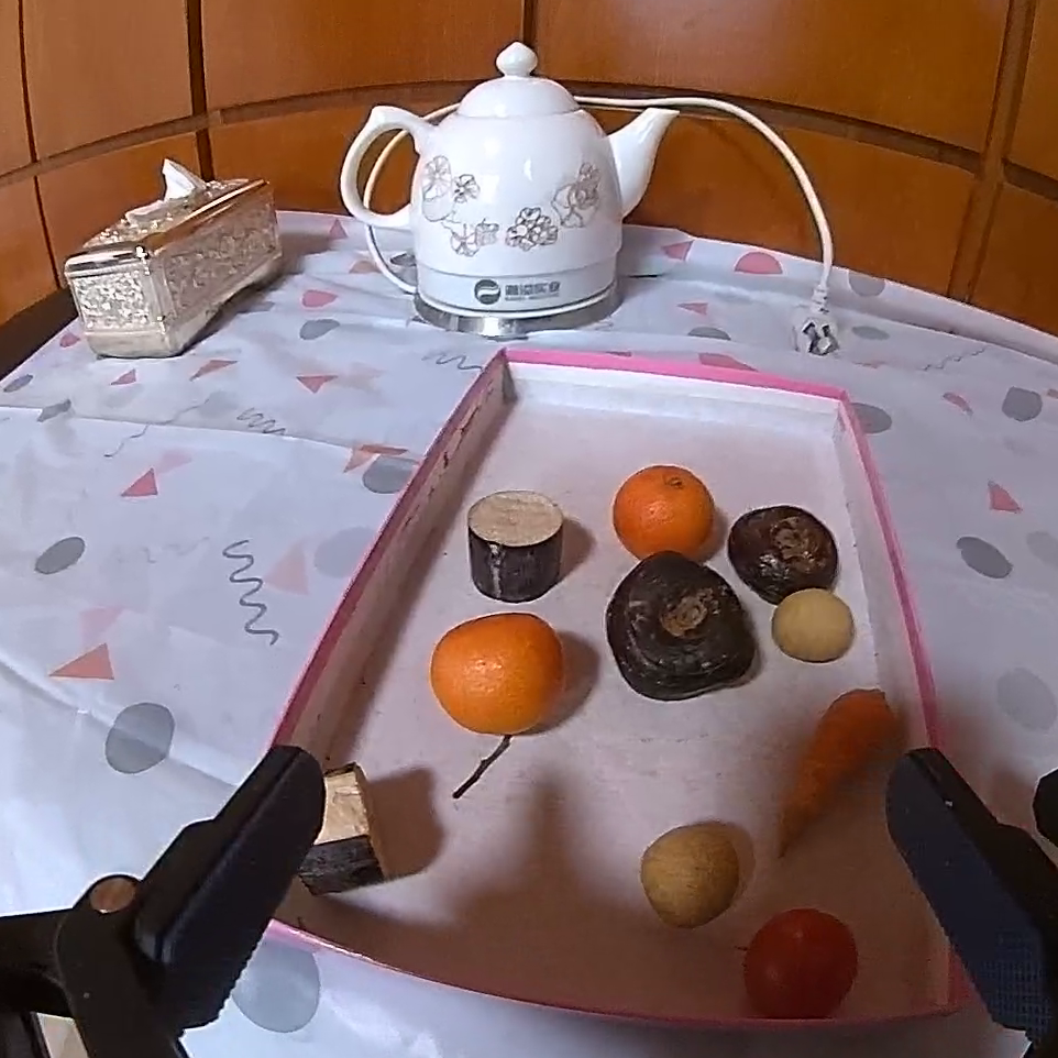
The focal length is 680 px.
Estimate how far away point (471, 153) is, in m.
0.362
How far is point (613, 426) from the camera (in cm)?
34.3
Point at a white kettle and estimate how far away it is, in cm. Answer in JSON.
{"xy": [520, 197], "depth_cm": 37.1}
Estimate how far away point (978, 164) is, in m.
0.419
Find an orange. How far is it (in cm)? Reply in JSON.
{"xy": [496, 674], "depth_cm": 18.4}
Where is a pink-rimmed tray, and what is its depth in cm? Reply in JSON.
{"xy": [508, 892], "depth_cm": 16.7}
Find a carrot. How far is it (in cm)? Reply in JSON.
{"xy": [857, 728], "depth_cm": 19.2}
